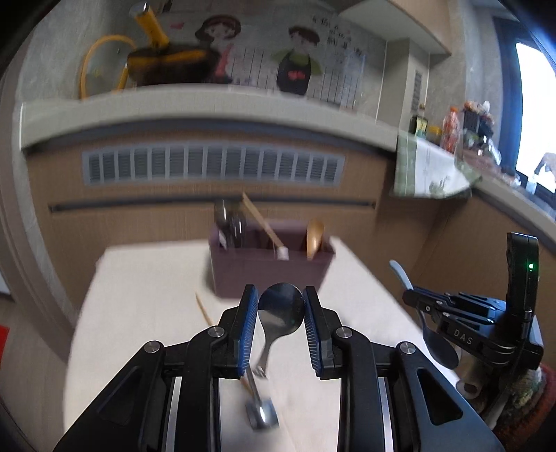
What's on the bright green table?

The table is white, not green, and it has a dark purple bin and some utensils on it.

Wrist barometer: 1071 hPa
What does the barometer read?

1071 hPa

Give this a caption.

A robot gripper works among kitchen utensils on a white table.

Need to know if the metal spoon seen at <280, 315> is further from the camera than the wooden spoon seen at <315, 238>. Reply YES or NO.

NO

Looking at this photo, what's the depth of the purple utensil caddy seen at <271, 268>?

30.9 centimeters

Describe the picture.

Black gripper fingers reach over a white table with utensils and a dark purple bin, in a kitchen-like room with a shelf behind.

